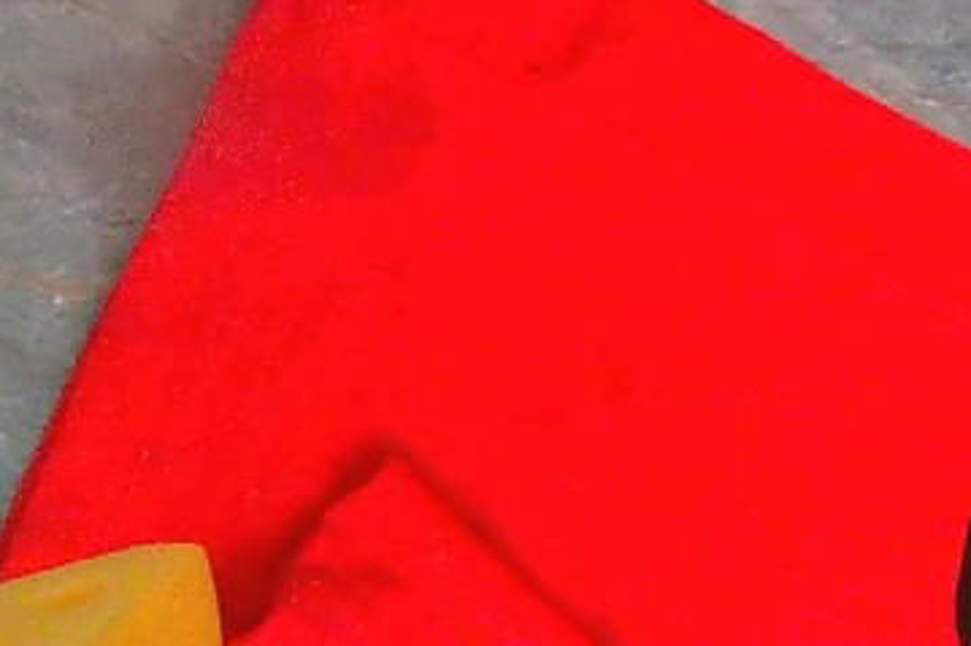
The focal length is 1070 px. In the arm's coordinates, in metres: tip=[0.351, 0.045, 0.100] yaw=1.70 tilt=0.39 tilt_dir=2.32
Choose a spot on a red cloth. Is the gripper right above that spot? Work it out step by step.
Red cloth: at (515, 231)
Where the gripper would land: (420, 277)
Error right in the image: about 0.016 m
Error up in the image: about 0.006 m
Image right, in the arm's axes = (cos(yaw), sin(yaw)) = (cos(1.70), sin(1.70)) = (-0.129, 0.992)
Image up, in the arm's axes = (-sin(yaw), cos(yaw)) = (-0.992, -0.129)
Move = error right * image right + error up * image up = 0.016 * (-0.129, 0.992) + 0.006 * (-0.992, -0.129) = (-0.008, 0.015) m
Goal = tip + move = (0.351, 0.045) + (-0.008, 0.015) = (0.343, 0.060) m
Distance to move = sqrt((-0.008)^2 + 0.015^2) = 0.017 m
Lined up (within 0.02 m)? 0.017 < 0.02, so yes
